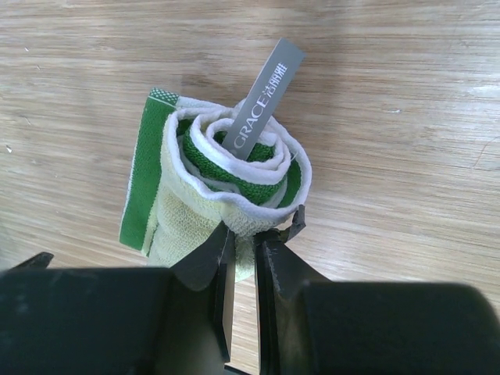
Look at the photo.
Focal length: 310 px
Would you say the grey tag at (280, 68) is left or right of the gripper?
Right for the grey tag at (280, 68).

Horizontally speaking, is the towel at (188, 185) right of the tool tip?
No

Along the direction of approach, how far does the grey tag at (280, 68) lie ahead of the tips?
36 millimetres along the approach axis.

